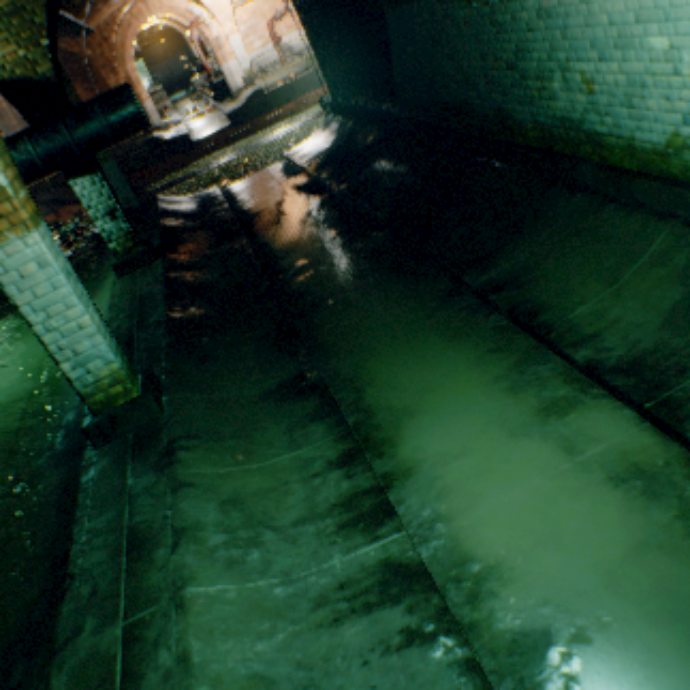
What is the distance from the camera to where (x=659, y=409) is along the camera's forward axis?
4.17 metres

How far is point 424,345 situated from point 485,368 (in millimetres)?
818

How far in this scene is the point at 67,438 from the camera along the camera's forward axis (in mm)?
6709

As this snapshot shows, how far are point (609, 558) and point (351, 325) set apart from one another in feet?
12.8

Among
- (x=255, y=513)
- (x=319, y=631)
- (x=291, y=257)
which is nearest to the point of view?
(x=319, y=631)

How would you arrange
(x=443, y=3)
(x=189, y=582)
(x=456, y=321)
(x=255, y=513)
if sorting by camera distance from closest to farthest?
(x=189, y=582)
(x=255, y=513)
(x=456, y=321)
(x=443, y=3)

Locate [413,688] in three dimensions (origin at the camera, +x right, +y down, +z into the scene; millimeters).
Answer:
(320, 1613, 3217)

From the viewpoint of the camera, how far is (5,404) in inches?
353

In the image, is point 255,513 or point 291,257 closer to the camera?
point 255,513

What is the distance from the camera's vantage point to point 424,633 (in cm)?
346

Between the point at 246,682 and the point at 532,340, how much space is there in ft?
11.2

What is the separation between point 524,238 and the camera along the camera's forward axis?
670 cm

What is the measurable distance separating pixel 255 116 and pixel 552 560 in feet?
83.5

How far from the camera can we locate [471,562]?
12.8 ft

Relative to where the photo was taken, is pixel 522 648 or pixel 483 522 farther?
pixel 483 522

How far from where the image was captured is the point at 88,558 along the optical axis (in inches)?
177

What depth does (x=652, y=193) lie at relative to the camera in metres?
5.51

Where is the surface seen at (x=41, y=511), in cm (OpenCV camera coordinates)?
(-259, 142, 583)

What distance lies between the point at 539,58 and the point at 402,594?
16.5 feet

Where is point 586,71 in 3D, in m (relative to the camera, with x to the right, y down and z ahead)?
(2.03, -2.30, 5.76)

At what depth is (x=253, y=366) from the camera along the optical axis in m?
6.69

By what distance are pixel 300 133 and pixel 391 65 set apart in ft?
58.4

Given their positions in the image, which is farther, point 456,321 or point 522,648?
point 456,321
